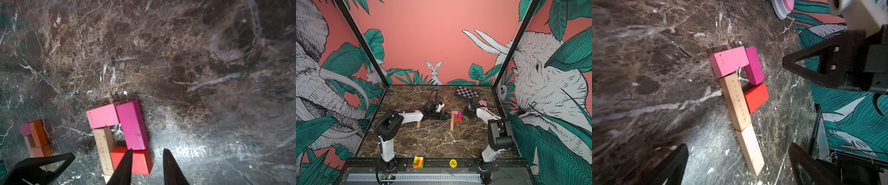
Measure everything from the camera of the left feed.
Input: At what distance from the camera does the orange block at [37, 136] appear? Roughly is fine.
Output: Approximately 10 inches
